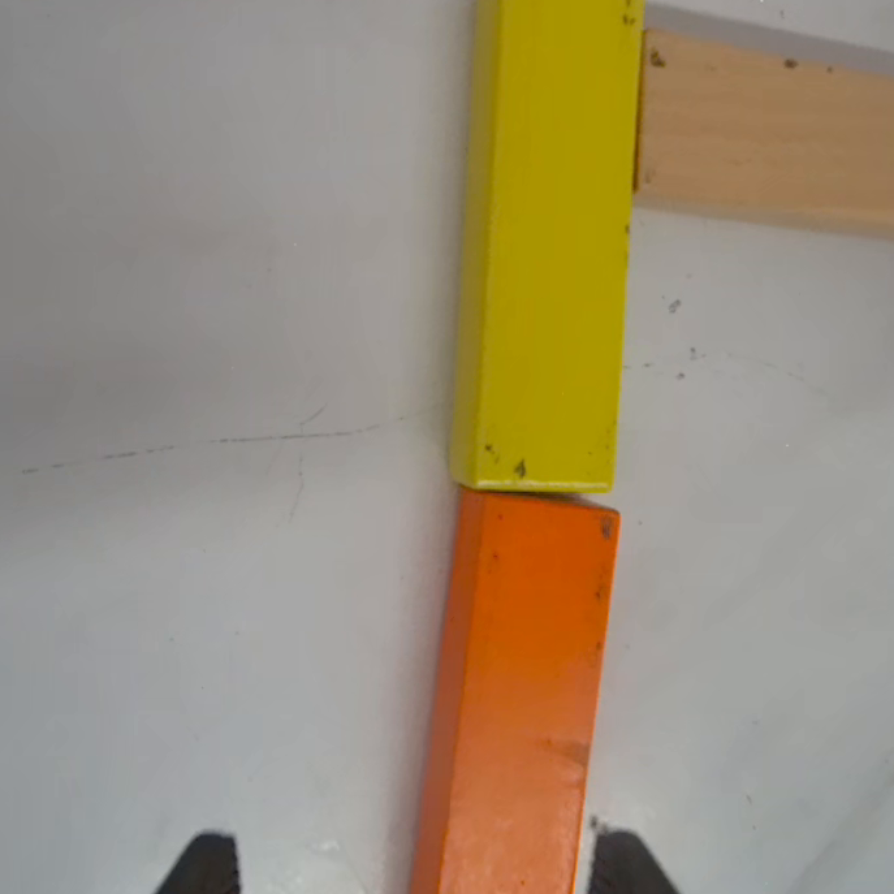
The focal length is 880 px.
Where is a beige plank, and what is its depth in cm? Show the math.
Position in the image: (807, 141)
Edges: (800, 227), (824, 67)
Size in the image = √((824 - 800)² + (227 - 67)²) = 162 px
Actual size ≈ 3.1 cm
Depth = focal length × actual size / size in the image = 880 × 3.1 / 162 = 16.8 cm
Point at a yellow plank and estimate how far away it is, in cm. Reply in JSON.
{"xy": [544, 229], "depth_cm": 15.8}
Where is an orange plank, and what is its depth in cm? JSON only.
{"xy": [514, 756], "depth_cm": 16.1}
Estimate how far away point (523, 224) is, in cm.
15.7
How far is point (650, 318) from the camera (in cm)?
18.3
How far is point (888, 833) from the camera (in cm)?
20.7
